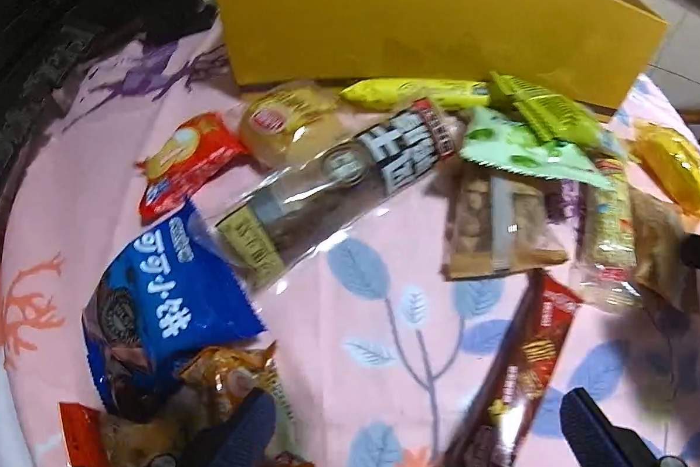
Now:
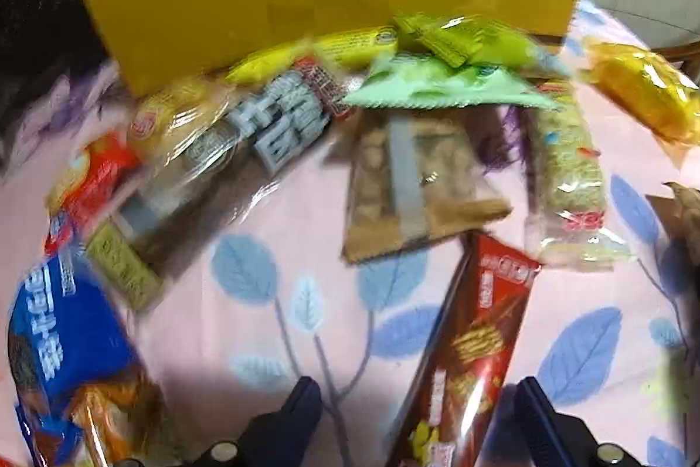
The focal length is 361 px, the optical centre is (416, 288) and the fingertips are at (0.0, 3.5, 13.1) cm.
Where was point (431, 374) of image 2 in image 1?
[505, 367]
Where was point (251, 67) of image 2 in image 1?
[362, 88]
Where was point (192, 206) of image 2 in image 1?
[324, 209]
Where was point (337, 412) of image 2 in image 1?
[432, 388]
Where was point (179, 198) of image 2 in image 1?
[313, 199]
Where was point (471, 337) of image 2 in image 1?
[534, 345]
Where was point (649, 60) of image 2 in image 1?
[684, 144]
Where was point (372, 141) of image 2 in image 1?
[476, 188]
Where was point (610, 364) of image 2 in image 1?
[619, 379]
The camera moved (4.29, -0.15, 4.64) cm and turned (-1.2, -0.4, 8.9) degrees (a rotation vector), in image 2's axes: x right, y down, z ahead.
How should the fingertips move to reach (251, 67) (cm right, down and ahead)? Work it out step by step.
In image 1: (362, 88)
Lens distortion: too large to triangulate
Depth by eye ≈ 16.9 cm
Right of the camera ≈ -9.9 cm
Down from the camera ≈ -13.2 cm
Offset = (right, down, depth) - fingertips = (-9.9, -13.2, 16.9) - (0.0, 3.5, 13.1) = (-9.9, -16.7, 3.8) cm
If I closed now, would that point be between the fingertips? no
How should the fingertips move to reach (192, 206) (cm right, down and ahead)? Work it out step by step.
In image 1: (324, 209)
Lens distortion: too large to triangulate
Depth by eye ≈ 12.6 cm
Right of the camera ≈ -9.3 cm
Down from the camera ≈ -3.4 cm
Offset = (right, down, depth) - fingertips = (-9.3, -3.4, 12.6) - (0.0, 3.5, 13.1) = (-9.3, -6.9, -0.5) cm
If I closed now, would that point be between the fingertips? no
